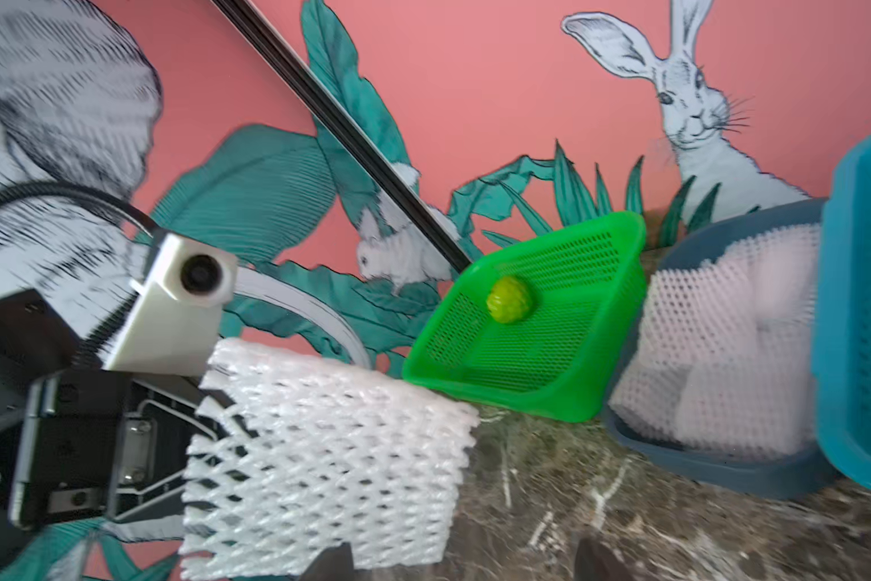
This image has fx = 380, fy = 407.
the blue basket at (788, 477) from gripper fingertips: 0.264 m
